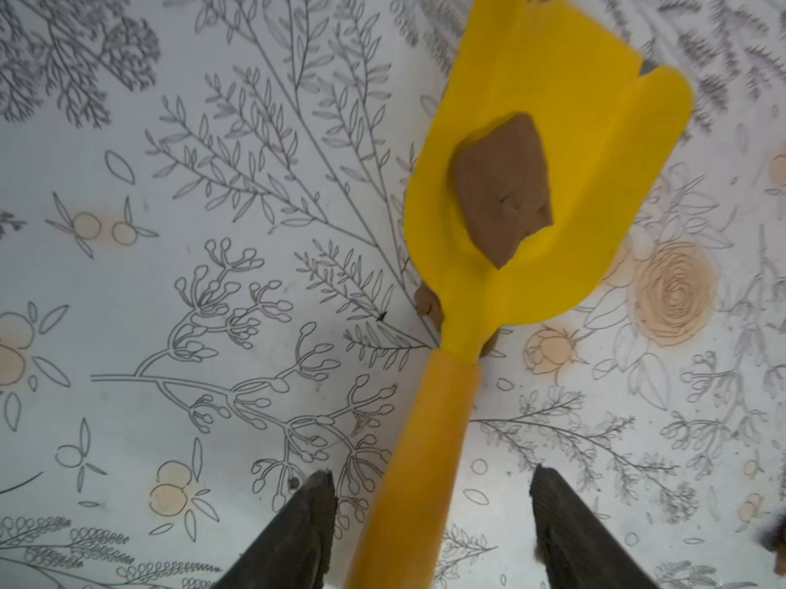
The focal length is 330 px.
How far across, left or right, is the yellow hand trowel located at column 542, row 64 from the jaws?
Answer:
right 3 centimetres
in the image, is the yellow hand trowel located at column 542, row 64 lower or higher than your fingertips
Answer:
higher
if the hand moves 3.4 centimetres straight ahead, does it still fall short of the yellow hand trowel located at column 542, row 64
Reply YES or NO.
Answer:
YES
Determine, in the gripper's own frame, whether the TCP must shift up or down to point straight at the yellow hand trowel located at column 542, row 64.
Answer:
up
